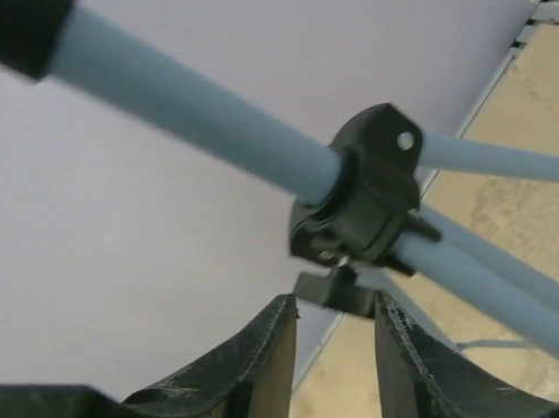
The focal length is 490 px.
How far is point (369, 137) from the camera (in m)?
0.158
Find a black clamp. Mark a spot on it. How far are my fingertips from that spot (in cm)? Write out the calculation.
Where the fingertips would meet: pixel (329, 331), depth ≈ 14.8 cm
Black clamp: pixel (348, 230), depth ≈ 14.8 cm
Ahead = object depth - fingertip depth = 14.8 - 14.8 = 0.0 cm
Right of the fingertips ≈ 0.6 cm
Down from the fingertips ≈ -3.1 cm
Straight-line distance = √(ahead² + right² + down²) = √(0.0² + 0.6² + (-3.1)²) = 3.2 cm
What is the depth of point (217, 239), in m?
0.587
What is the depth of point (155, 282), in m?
0.580
